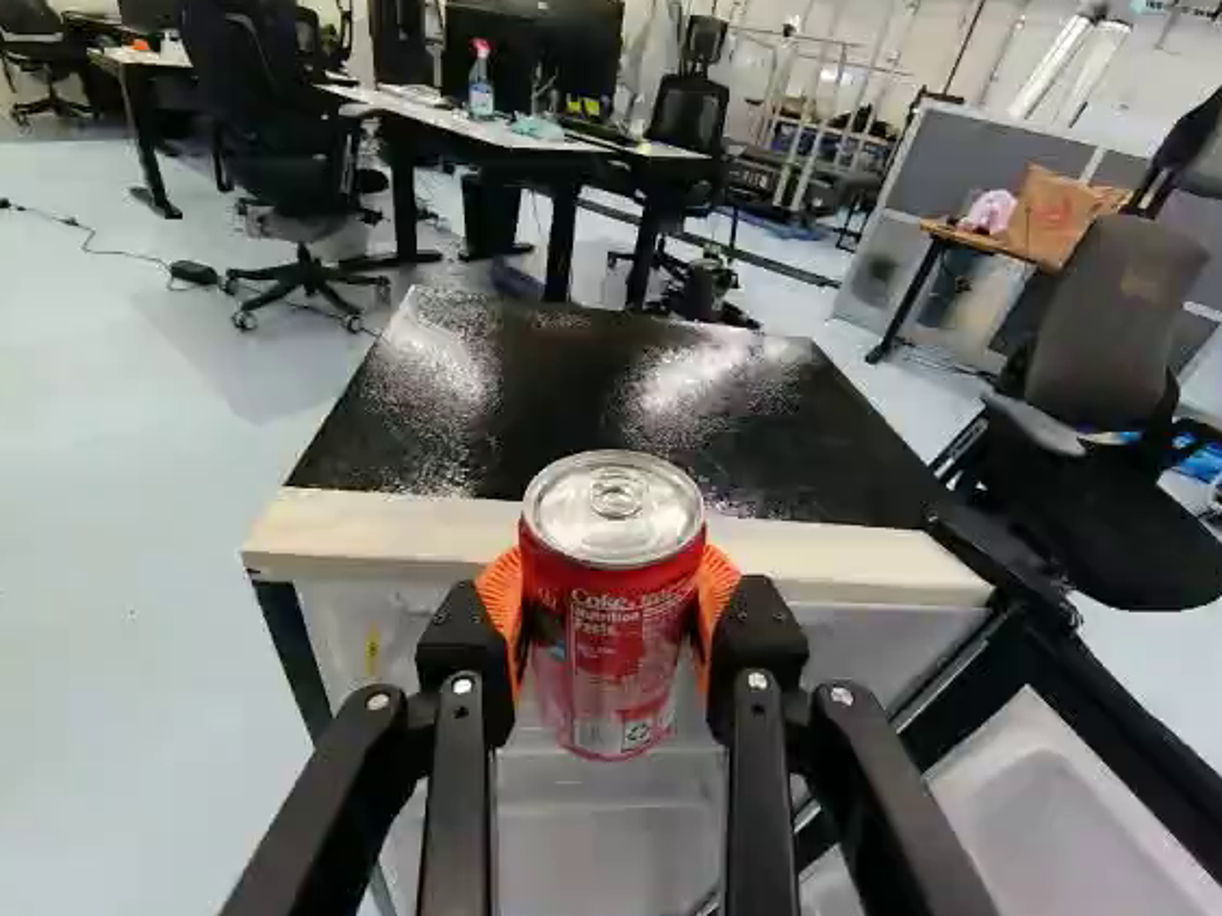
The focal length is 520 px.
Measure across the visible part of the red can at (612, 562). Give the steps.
Actual span ≈ 11.6 cm
Endpoints: (612, 452), (612, 758)
Apparent span = 758 - 452 = 306 px
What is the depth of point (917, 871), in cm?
8.6
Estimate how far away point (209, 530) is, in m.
1.211
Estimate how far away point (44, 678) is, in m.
0.893
